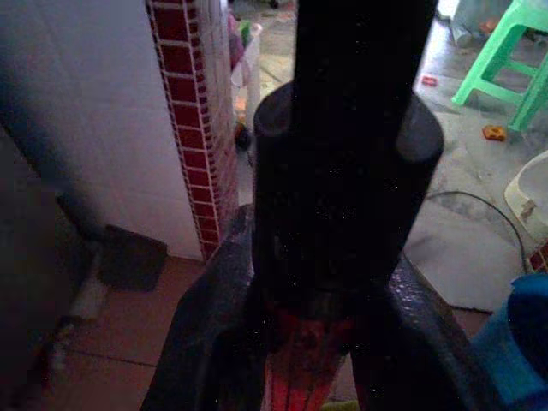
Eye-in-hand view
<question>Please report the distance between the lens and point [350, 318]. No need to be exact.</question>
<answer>0.07 m</answer>
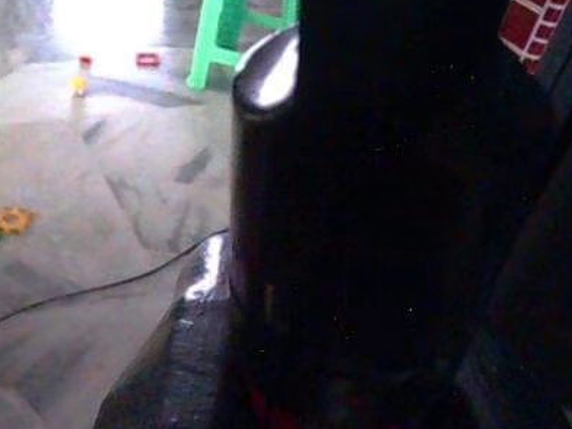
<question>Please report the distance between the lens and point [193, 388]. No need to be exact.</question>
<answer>0.06 m</answer>
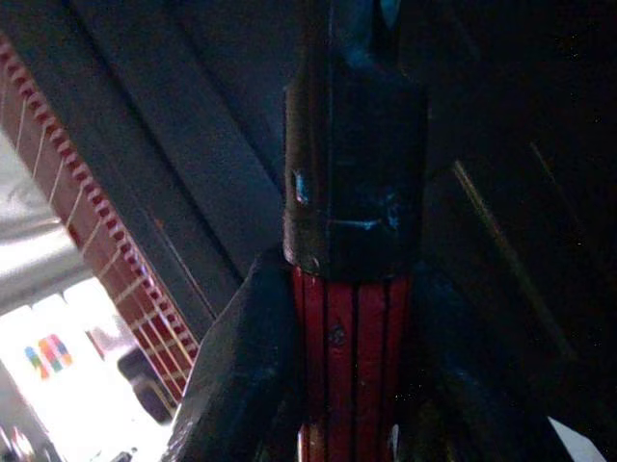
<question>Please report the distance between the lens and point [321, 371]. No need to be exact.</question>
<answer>0.07 m</answer>
